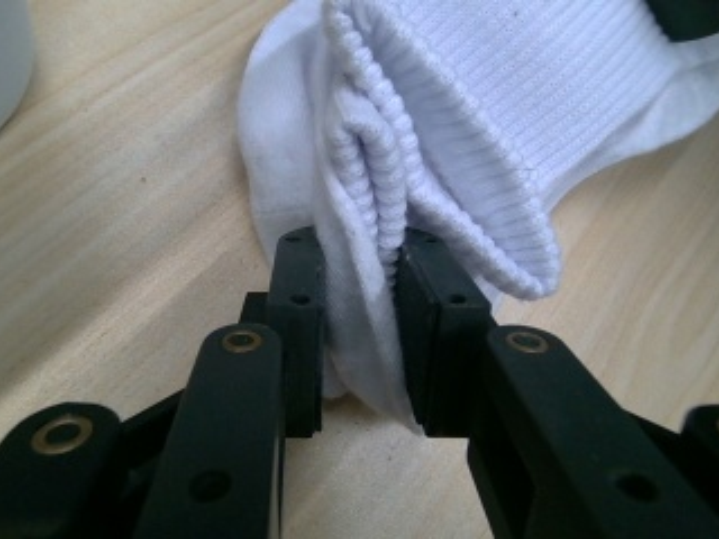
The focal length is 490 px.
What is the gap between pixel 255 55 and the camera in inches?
4.44

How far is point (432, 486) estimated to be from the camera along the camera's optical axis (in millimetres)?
115

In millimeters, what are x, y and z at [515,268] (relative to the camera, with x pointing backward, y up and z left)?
(-93, 0, -29)

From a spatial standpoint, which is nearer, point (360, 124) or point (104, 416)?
point (104, 416)

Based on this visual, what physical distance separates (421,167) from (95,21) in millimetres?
93

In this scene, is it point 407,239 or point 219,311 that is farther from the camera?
point 219,311

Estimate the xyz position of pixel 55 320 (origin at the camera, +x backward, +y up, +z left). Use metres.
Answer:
(-0.097, -0.011, 0.063)

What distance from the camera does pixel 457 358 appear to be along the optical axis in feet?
0.236

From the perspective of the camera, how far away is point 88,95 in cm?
11.1

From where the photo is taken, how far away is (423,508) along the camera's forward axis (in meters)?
0.113

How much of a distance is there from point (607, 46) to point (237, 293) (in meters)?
0.100

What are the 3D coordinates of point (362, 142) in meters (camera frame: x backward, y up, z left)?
(-0.082, 0.021, 0.000)

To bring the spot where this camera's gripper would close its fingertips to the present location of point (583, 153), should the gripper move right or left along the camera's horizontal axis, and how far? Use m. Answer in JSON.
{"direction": "right", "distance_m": 0.048}

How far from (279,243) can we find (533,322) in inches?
3.13

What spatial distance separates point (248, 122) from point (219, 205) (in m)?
0.023

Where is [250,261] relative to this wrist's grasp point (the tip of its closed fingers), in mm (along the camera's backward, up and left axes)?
(-2, 4, 27)

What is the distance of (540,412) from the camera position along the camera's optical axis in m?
0.054

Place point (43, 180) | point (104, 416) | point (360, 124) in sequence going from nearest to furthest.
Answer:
point (104, 416), point (360, 124), point (43, 180)

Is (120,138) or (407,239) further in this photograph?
(120,138)

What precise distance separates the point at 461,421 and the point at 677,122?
11.2 cm

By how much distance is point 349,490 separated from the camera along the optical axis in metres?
0.108

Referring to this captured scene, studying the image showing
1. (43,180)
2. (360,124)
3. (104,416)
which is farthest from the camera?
(43,180)

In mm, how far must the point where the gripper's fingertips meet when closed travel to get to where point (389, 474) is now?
45

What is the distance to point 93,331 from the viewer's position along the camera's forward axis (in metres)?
0.099

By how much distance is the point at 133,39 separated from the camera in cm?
11.9

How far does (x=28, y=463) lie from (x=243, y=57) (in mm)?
112

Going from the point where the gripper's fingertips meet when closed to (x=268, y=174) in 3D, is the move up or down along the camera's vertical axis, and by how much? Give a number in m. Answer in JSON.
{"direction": "up", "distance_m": 0.022}
